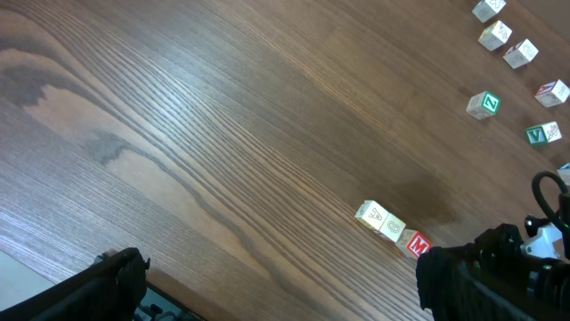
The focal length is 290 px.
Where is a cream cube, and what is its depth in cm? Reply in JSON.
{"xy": [495, 35], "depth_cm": 48.2}
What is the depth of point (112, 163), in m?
0.37
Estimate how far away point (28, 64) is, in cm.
36.8
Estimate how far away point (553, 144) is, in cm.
50.5
